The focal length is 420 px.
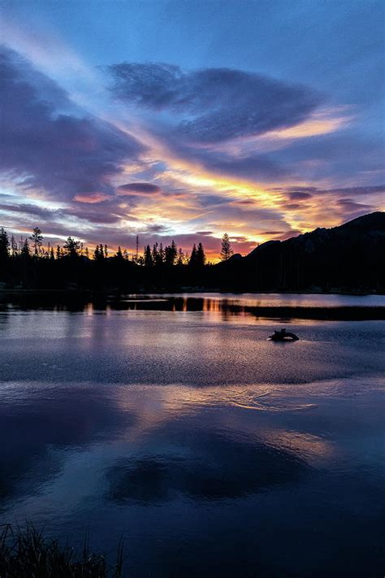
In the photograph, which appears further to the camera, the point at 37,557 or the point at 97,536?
the point at 97,536

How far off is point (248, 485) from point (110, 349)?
804 inches

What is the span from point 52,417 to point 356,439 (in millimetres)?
9623

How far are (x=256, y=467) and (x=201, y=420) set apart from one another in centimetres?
374

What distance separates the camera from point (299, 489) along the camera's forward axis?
9.41 m

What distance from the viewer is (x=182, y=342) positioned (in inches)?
1292

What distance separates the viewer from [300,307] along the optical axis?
78312mm

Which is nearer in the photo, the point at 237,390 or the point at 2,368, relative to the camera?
the point at 237,390

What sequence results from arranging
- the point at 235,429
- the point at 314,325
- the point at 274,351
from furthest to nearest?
1. the point at 314,325
2. the point at 274,351
3. the point at 235,429

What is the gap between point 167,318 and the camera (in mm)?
54219

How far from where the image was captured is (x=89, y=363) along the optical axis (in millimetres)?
23594

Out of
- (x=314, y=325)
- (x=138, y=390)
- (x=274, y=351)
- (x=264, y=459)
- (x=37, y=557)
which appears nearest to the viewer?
(x=37, y=557)

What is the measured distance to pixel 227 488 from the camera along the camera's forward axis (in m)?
9.50

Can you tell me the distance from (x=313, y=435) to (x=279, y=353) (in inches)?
623

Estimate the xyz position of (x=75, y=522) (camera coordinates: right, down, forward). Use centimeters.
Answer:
(-222, 445, 807)

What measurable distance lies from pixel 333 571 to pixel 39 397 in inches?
495

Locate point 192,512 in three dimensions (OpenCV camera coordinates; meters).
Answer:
(-0.01, 4.49, 8.50)

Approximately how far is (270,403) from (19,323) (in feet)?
112

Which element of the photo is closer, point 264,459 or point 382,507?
point 382,507

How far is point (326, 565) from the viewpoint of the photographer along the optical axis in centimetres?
702

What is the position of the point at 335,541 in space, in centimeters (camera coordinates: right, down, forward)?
(257, 452, 759)

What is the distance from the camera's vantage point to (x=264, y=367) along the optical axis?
23406 mm

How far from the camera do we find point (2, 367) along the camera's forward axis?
2195 centimetres
